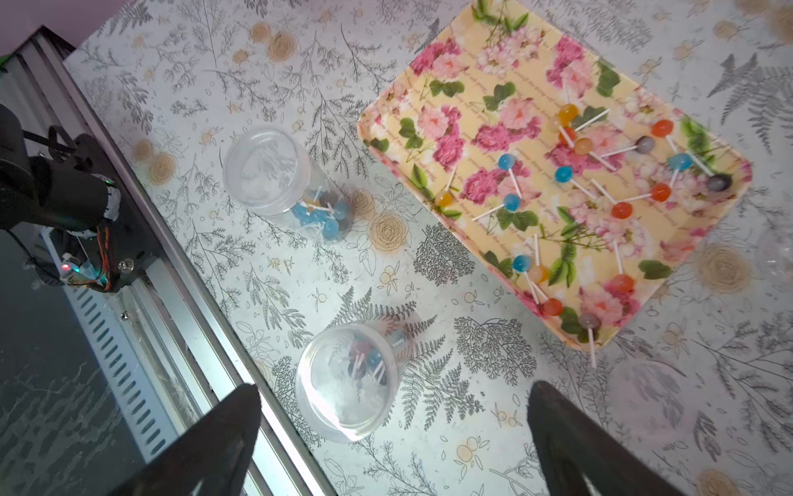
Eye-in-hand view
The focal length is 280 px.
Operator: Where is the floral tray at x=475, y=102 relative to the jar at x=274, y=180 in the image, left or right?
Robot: right
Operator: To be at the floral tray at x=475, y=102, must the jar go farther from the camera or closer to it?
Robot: farther
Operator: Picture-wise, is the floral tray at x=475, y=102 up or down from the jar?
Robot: up
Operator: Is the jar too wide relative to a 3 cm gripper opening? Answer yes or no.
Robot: yes
